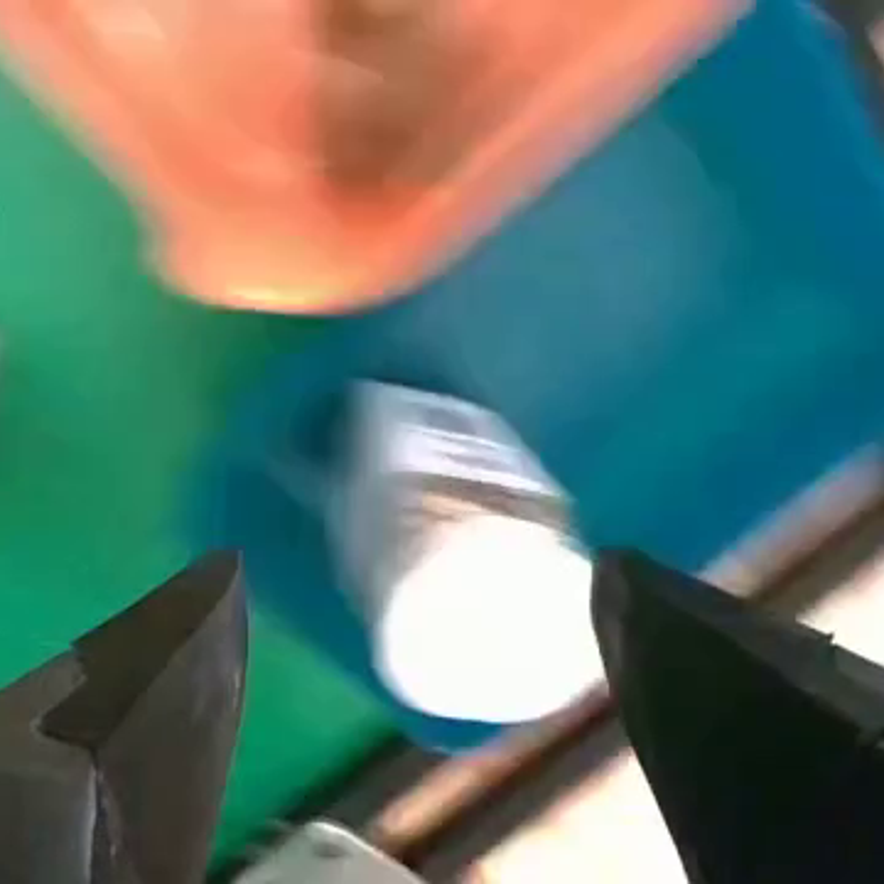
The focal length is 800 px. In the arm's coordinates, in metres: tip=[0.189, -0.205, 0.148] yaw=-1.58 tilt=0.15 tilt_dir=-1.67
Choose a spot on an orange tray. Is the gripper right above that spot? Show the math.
Orange tray: at (192, 84)
Going straight down, the gripper lands at: (313, 329)
Offset right in the picture ≈ -0.032 m
Offset up in the picture ≈ 0.070 m
Picture right, in the arm's axes = (cos(yaw), sin(yaw)) = (cos(-1.58), sin(-1.58)) = (-0.009, -1.000)
Picture up, in the arm's axes = (-sin(yaw), cos(yaw)) = (1.000, -0.009)
Move = offset right × picture right + offset up × picture up = -0.032 × (-0.009, -1.000) + 0.070 × (1.000, -0.009) = (0.070, 0.031) m
New position = tip + move = (0.189, -0.205) + (0.070, 0.031) = (0.259, -0.174) m
Distance to move = √(0.070² + 0.031²) = 0.077 m
Lined up (within 0.02 m)? 0.077 ≥ 0.02, so no
